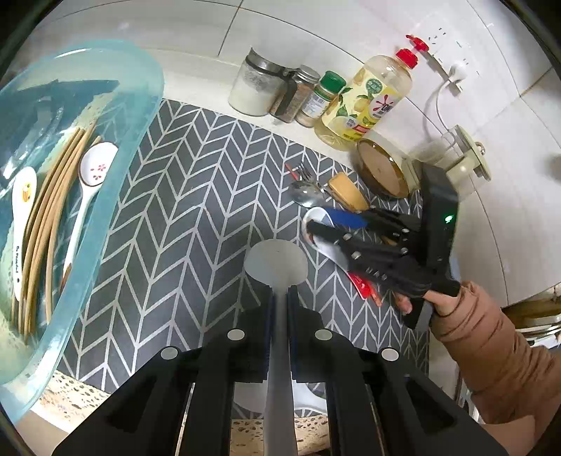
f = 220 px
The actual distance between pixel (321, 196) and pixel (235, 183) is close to 12.3 cm.
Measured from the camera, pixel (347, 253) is 20.1 cm away.
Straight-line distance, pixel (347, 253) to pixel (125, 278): 20.6 cm.
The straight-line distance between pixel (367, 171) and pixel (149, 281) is 34.3 cm.
